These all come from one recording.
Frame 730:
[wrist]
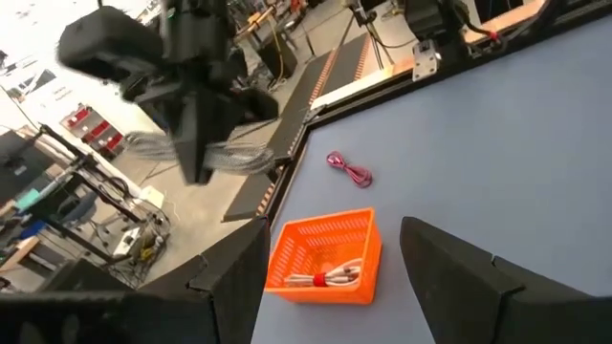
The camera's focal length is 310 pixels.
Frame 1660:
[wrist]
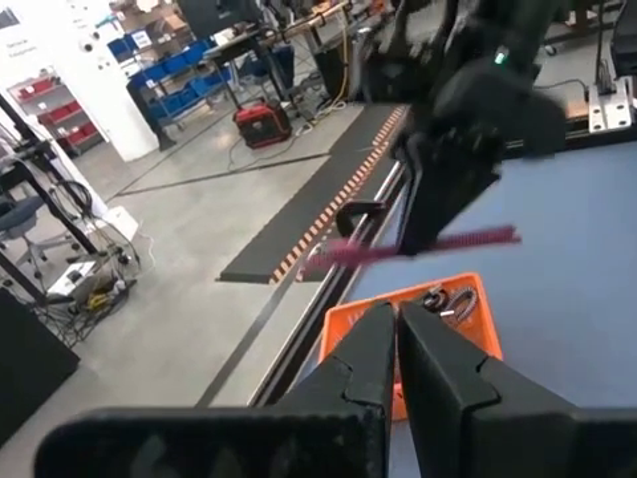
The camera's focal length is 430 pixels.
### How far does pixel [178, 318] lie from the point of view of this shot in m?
2.479

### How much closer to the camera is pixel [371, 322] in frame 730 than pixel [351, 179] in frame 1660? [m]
2.596

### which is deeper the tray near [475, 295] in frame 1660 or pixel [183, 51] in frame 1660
pixel [183, 51] in frame 1660

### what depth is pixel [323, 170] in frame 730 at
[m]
0.640

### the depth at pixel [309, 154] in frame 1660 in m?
3.738

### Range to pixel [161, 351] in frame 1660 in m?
2.285

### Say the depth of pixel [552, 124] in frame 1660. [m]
0.201

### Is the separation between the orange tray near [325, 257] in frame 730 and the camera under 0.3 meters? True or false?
False.

